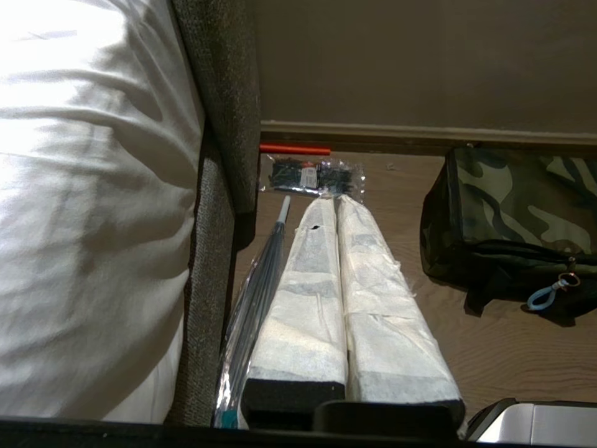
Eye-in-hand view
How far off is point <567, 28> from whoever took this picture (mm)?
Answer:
659 mm
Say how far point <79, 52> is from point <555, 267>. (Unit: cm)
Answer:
70.1 cm
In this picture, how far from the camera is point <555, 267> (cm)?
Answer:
64.6 cm
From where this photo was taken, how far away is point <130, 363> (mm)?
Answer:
280 mm
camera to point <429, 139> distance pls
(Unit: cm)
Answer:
89.0 cm
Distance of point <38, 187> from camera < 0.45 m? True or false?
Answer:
true
